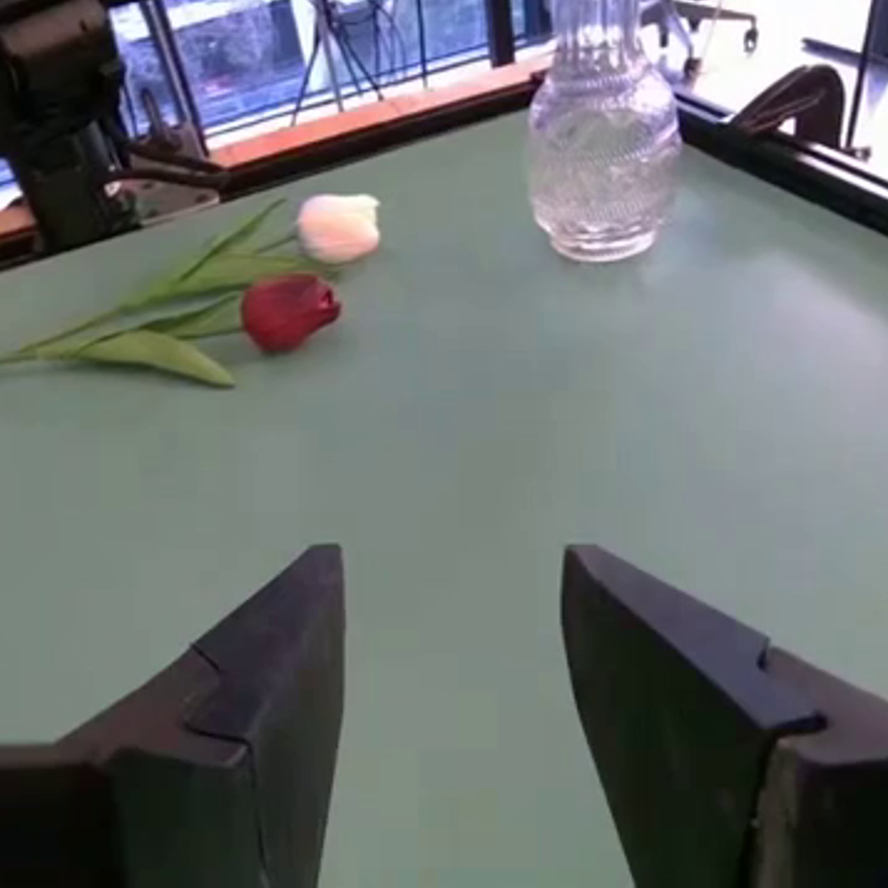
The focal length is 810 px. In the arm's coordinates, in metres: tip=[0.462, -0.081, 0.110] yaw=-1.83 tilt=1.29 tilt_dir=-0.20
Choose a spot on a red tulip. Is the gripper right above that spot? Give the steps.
Red tulip: at (287, 309)
Spot straight below the gripper: below the image
Offset right in the image: about -0.077 m
Offset up in the image: about 0.260 m
Image right, in the arm's axes = (cos(yaw), sin(yaw)) = (cos(-1.83), sin(-1.83)) = (-0.256, -0.967)
Image up, in the arm's axes = (-sin(yaw), cos(yaw)) = (0.967, -0.256)
Move = offset right * image right + offset up * image up = -0.077 * (-0.256, -0.967) + 0.260 * (0.967, -0.256) = (0.271, 0.008) m
Goal = tip + move = (0.462, -0.081) + (0.271, 0.008) = (0.733, -0.073) m
Length of the move = sqrt(0.271^2 + 0.008^2) = 0.271 m
Lined up (within 0.02 m)? 0.271 >= 0.02, so no
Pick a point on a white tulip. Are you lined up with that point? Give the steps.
White tulip: at (337, 227)
Spot straight below the gripper: below the image
Offset right in the image: about -0.058 m
Offset up in the image: about 0.336 m
Image right, in the arm's axes = (cos(yaw), sin(yaw)) = (cos(-1.83), sin(-1.83)) = (-0.256, -0.967)
Image up, in the arm's axes = (-sin(yaw), cos(yaw)) = (0.967, -0.256)
Move = offset right * image right + offset up * image up = -0.058 * (-0.256, -0.967) + 0.336 * (0.967, -0.256) = (0.340, -0.030) m
Goal = tip + move = (0.462, -0.081) + (0.340, -0.030) = (0.802, -0.111) m
Length of the move = sqrt(0.340^2 + (-0.030)^2) = 0.341 m
Lined up (within 0.02 m)? 0.341 >= 0.02, so no
